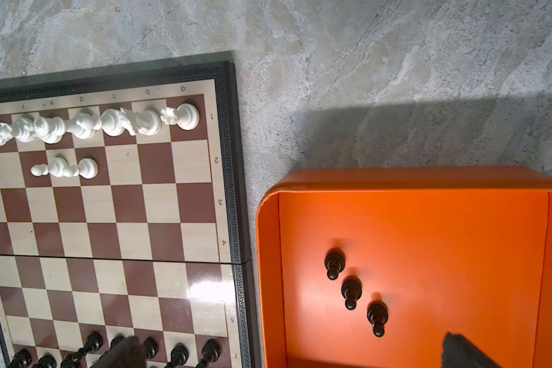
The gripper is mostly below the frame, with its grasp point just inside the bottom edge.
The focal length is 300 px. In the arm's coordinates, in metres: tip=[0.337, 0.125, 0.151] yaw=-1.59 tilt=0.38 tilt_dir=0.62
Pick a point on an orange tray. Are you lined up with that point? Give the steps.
Orange tray: pixel (480, 250)
Where the gripper would land: (331, 220)
Error right in the picture ≈ 0.103 m
Error up in the picture ≈ -0.015 m
Picture right, in the arm's axes = (cos(yaw), sin(yaw)) = (cos(-1.59), sin(-1.59)) = (-0.019, -1.000)
Picture up, in the arm's axes = (-sin(yaw), cos(yaw)) = (1.000, -0.019)
Move = error right · picture right + error up · picture up = 0.103 · (-0.019, -1.000) + (-0.015) · (1.000, -0.019) = (-0.017, -0.103) m
New position = tip + move = (0.337, 0.125) + (-0.017, -0.103) = (0.320, 0.022) m
Distance to move = √((-0.017)² + (-0.103)²) = 0.104 m
Lined up (within 0.02 m)? 0.104 ≥ 0.02, so no
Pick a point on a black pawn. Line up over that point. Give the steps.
Black pawn: pixel (22, 360)
Where the gripper would land: (331, 220)
Error right in the picture ≈ -0.312 m
Error up in the picture ≈ -0.153 m
Picture right, in the arm's axes = (cos(yaw), sin(yaw)) = (cos(-1.59), sin(-1.59)) = (-0.019, -1.000)
Picture up, in the arm's axes = (-sin(yaw), cos(yaw)) = (1.000, -0.019)
Move = error right · picture right + error up · picture up = -0.312 · (-0.019, -1.000) + (-0.153) · (1.000, -0.019) = (-0.147, 0.315) m
New position = tip + move = (0.337, 0.125) + (-0.147, 0.315) = (0.190, 0.440) m
Distance to move = √((-0.147)² + 0.315²) = 0.348 m
Lined up already (within 0.02 m)? 0.348 ≥ 0.02, so no
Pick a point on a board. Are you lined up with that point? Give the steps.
Board: pixel (114, 254)
Where the gripper would land: (331, 220)
Error right in the picture ≈ -0.189 m
Error up in the picture ≈ -0.038 m
Picture right, in the arm's axes = (cos(yaw), sin(yaw)) = (cos(-1.59), sin(-1.59)) = (-0.019, -1.000)
Picture up, in the arm's axes = (-sin(yaw), cos(yaw)) = (1.000, -0.019)
Move = error right · picture right + error up · picture up = -0.189 · (-0.019, -1.000) + (-0.038) · (1.000, -0.019) = (-0.034, 0.190) m
New position = tip + move = (0.337, 0.125) + (-0.034, 0.190) = (0.303, 0.315) m
Distance to move = √((-0.034)² + 0.190²) = 0.193 m
Lined up (within 0.02 m)? 0.193 ≥ 0.02, so no
